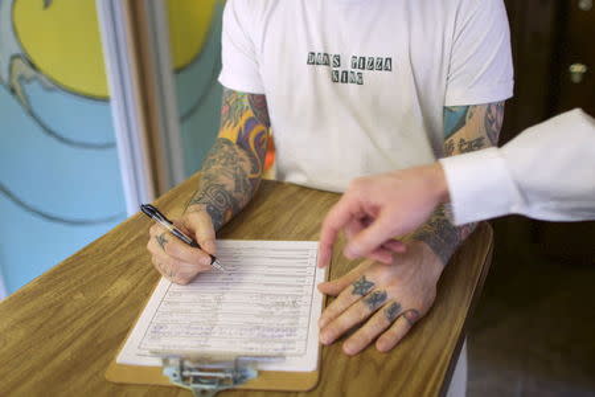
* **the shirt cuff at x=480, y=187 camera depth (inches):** 38.3
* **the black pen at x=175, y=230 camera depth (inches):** 45.0
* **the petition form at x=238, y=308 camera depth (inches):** 41.4
